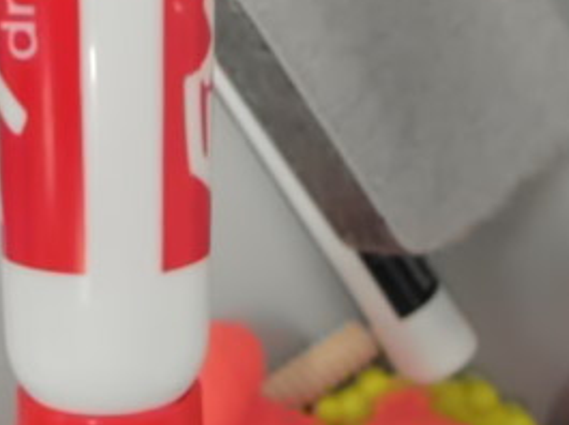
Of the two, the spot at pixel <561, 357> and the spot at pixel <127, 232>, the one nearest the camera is the spot at pixel <127, 232>.
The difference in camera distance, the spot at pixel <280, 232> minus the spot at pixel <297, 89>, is 5.4 cm.
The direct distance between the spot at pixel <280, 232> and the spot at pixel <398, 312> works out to 3.1 cm.
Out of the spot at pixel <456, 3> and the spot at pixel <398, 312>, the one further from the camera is the spot at pixel <398, 312>.
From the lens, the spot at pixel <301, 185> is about 22.2 cm away.
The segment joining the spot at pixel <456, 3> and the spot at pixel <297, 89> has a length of 3.4 cm.
